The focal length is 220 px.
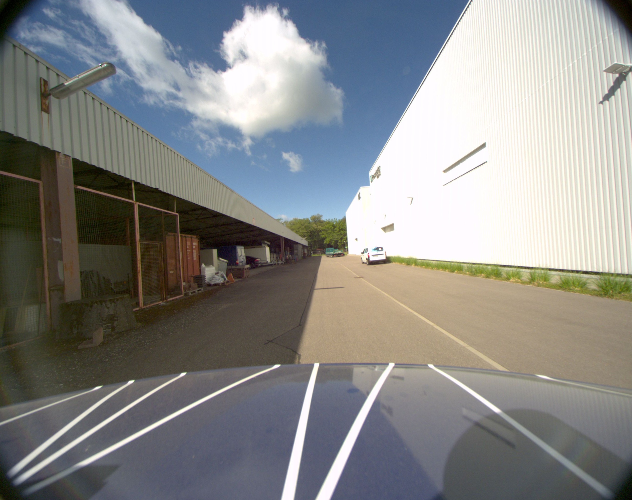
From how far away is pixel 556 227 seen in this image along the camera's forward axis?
8.40 metres

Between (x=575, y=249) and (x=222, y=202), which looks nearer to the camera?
(x=575, y=249)

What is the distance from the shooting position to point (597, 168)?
7034mm

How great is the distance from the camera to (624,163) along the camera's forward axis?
6386 millimetres

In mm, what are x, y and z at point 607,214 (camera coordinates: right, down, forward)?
(8958, -1153, 6846)

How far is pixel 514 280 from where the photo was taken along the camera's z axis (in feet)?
25.1

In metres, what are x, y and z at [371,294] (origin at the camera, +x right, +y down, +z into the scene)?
(2.11, 1.62, 8.59)

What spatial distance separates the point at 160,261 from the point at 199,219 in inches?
490

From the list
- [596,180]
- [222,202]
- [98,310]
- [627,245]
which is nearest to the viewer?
[98,310]

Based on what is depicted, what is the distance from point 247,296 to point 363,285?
18.2ft

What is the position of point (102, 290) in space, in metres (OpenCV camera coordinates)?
(-5.50, 0.98, 5.68)

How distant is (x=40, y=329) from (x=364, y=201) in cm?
4641

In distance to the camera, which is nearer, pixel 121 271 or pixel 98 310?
pixel 98 310

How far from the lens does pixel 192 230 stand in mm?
23809

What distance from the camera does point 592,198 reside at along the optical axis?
717 cm

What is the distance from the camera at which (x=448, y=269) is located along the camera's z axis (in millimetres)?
11497

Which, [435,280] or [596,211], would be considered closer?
[596,211]

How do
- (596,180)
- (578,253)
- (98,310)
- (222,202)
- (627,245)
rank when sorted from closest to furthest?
(98,310), (627,245), (596,180), (578,253), (222,202)

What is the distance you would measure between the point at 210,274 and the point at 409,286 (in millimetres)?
9885

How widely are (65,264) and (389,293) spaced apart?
9.04 metres

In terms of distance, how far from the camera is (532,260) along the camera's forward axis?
9.41 meters

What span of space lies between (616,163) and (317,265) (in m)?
21.5

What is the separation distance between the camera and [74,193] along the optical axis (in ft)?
16.4
